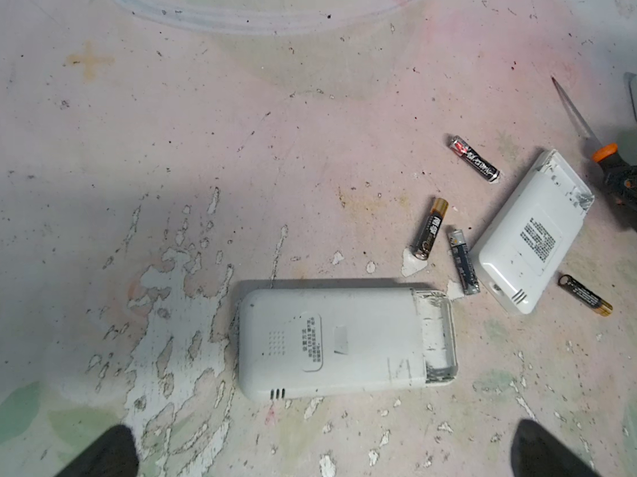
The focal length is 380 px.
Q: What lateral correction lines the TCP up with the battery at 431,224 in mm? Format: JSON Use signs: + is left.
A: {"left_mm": -79}
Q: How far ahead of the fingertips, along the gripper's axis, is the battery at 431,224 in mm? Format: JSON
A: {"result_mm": 169}
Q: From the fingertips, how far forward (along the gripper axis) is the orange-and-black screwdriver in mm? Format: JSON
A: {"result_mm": 244}
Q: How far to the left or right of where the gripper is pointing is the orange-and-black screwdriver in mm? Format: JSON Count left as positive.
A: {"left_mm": -244}
